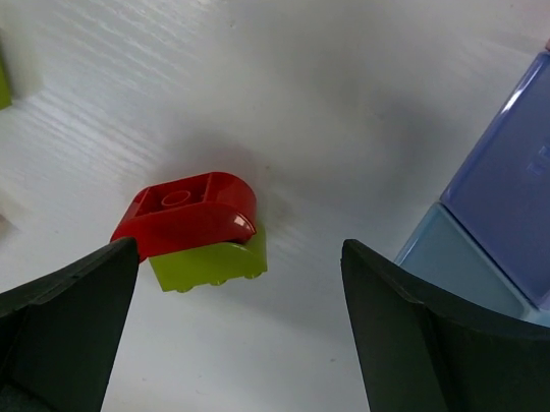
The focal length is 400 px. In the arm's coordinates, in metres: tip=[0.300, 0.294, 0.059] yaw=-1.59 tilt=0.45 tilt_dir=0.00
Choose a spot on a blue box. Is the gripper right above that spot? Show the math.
Blue box: pixel (519, 199)
Where the gripper would land: (239, 230)
Gap right in the picture ≈ 0.103 m
Gap up in the picture ≈ 0.017 m
Picture right, in the arm's axes = (cos(yaw), sin(yaw)) = (cos(-1.59), sin(-1.59)) = (-0.019, -1.000)
Picture up, in the arm's axes = (-sin(yaw), cos(yaw)) = (1.000, -0.019)
Move = gap right × picture right + gap up × picture up = 0.103 × (-0.019, -1.000) + 0.017 × (1.000, -0.019) = (0.015, -0.103) m
Target = tip + move = (0.300, 0.294) + (0.015, -0.103) = (0.315, 0.191) m
Length of the move = √(0.015² + (-0.103)²) = 0.104 m
Lined up (within 0.02 m)? 0.104 ≥ 0.02, so no
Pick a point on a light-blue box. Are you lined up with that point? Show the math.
Light-blue box: pixel (443, 260)
Where the gripper would land: (239, 230)
Gap right in the picture ≈ 0.087 m
Gap up in the picture ≈ -0.018 m
Picture right, in the arm's axes = (cos(yaw), sin(yaw)) = (cos(-1.59), sin(-1.59)) = (-0.019, -1.000)
Picture up, in the arm's axes = (-sin(yaw), cos(yaw)) = (1.000, -0.019)
Move = gap right × picture right + gap up × picture up = 0.087 × (-0.019, -1.000) + (-0.018) × (1.000, -0.019) = (-0.020, -0.087) m
Target = tip + move = (0.300, 0.294) + (-0.020, -0.087) = (0.280, 0.207) m
Length of the move = √((-0.020)² + (-0.087)²) = 0.089 m
Lined up (within 0.02 m)? 0.089 ≥ 0.02, so no
